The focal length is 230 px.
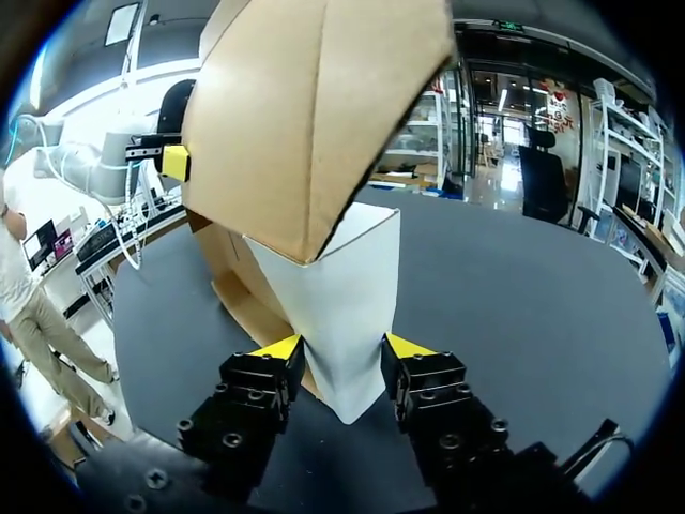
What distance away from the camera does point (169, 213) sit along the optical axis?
1.000 metres

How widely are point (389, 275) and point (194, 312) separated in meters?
0.259

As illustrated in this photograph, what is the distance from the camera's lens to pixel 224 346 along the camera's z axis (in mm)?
188

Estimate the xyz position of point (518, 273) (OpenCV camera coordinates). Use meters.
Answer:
(0.233, 0.022, 0.236)

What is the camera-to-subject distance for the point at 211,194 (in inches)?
3.95

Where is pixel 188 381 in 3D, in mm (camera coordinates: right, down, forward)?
(-144, 115, 147)

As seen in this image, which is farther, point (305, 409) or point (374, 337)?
point (305, 409)

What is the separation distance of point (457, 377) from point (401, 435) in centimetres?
8.2

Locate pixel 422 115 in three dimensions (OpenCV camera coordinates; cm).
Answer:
(91.4, -168.4, 217.3)

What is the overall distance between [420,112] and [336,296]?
287.2 cm

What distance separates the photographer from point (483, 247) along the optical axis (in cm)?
30.1

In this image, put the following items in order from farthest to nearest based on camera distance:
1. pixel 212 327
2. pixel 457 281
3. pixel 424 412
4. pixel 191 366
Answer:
pixel 457 281 → pixel 212 327 → pixel 191 366 → pixel 424 412

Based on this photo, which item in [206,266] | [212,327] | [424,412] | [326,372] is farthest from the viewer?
[206,266]

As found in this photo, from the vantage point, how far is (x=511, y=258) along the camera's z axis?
268 mm

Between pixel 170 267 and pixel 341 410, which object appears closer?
pixel 341 410

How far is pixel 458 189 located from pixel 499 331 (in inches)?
98.62

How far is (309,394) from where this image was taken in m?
0.146

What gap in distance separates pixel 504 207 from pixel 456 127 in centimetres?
120.6

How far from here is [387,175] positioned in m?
2.666

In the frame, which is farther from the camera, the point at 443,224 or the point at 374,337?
the point at 443,224

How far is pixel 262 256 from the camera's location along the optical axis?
8.4 centimetres

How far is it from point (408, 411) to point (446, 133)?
9.075ft

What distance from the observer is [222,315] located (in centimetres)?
22.8
